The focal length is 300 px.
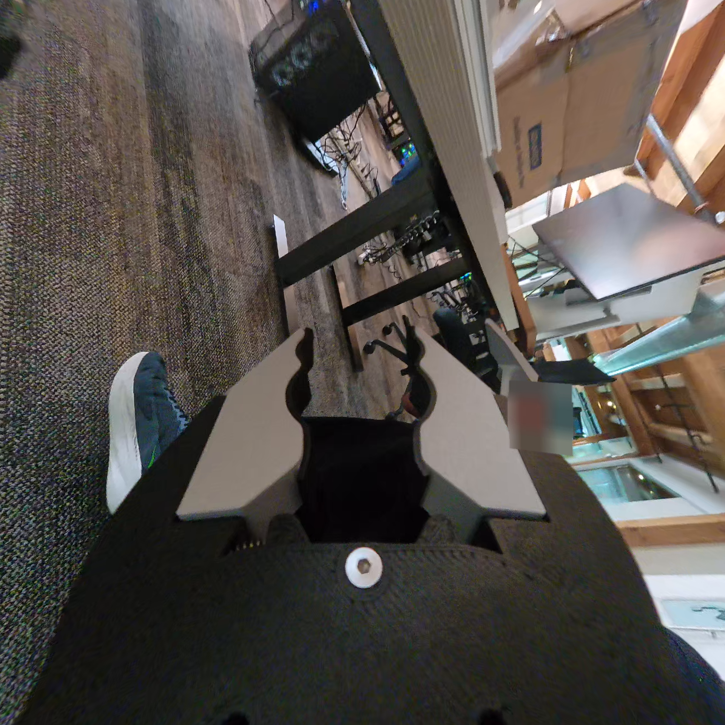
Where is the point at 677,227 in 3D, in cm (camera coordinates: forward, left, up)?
(111.3, -115.5, 49.5)

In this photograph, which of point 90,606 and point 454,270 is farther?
point 454,270

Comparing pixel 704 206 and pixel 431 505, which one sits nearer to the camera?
pixel 431 505

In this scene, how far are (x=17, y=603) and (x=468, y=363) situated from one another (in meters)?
1.52

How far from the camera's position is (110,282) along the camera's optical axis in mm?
646

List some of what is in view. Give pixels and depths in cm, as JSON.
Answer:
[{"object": "black table leg", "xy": [353, 235], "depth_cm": 99.8}, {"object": "black computer case", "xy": [318, 70], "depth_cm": 152.5}, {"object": "office chair", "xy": [396, 353], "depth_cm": 164.7}, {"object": "grey carpet", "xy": [72, 423], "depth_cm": 52.2}]

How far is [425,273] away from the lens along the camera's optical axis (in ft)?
4.33

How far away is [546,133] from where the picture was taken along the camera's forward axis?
580 millimetres

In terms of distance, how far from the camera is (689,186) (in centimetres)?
336.9

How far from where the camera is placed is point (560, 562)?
0.05 meters

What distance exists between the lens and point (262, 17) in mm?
1859

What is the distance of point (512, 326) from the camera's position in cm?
79.6

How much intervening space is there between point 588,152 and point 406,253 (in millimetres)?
2878

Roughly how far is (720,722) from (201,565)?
0.32 metres

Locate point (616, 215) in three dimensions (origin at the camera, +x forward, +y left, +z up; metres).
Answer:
(1.314, -1.097, 0.634)

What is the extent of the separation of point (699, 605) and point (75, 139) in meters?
5.34

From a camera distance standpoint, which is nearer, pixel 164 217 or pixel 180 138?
pixel 164 217

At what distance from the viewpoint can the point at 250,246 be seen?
1.08 m
